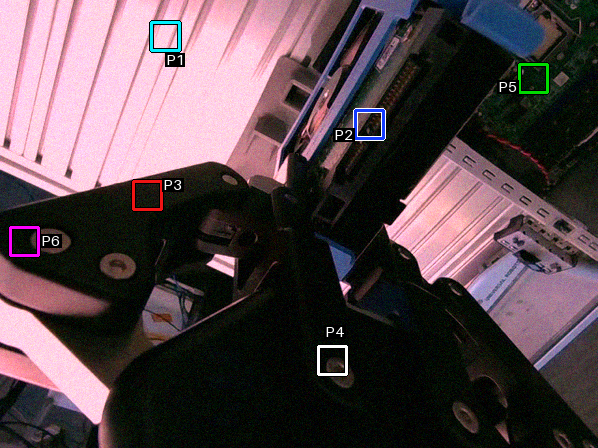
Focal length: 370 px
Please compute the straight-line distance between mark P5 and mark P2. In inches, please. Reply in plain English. It comes to 15.4 inches.
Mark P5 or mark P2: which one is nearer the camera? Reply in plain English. Mark P2.
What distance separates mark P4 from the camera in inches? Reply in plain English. I'd estimate 2.8 inches.
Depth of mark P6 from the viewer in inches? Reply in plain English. Depth: 2.7 inches.
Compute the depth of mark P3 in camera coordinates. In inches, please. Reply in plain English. Approximately 3.7 inches.
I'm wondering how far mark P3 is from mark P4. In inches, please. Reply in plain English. 2.4 inches
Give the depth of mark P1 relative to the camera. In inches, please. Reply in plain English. The depth is 16.0 inches.
